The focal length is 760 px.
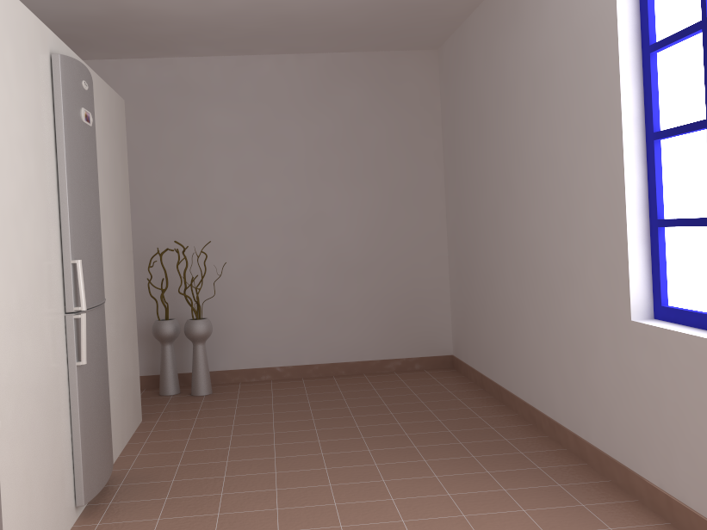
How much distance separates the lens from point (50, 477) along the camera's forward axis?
9.13 ft

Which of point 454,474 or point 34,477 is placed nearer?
point 34,477

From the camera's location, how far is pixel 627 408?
3.13 meters

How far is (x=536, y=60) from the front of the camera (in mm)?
3881

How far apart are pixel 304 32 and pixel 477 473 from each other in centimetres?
319

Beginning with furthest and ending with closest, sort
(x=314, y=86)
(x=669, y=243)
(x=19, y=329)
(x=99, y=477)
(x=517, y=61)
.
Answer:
(x=314, y=86) → (x=517, y=61) → (x=99, y=477) → (x=669, y=243) → (x=19, y=329)

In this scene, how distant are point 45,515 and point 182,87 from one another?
3764 millimetres

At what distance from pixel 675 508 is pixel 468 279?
2804 mm

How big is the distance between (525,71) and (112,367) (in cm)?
267

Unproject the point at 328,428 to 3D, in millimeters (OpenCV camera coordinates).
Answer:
(-143, 930, 4384)

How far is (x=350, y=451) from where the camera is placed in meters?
3.91

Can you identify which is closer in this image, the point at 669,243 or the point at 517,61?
the point at 669,243

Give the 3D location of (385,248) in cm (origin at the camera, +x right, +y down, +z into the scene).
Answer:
(25, -13, 595)

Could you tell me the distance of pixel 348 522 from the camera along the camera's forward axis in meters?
2.97

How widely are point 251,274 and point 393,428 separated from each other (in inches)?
79.2

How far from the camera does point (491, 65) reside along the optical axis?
15.2 feet

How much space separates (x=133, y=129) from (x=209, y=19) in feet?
4.31

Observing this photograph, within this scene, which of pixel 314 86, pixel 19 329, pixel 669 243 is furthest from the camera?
pixel 314 86

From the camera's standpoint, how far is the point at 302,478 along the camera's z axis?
3.51 m

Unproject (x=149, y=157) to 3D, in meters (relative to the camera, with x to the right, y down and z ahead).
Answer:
(-1.54, -0.81, 5.72)

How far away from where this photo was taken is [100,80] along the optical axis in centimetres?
398

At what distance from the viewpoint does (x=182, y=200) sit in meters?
5.76

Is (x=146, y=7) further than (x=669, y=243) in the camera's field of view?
Yes
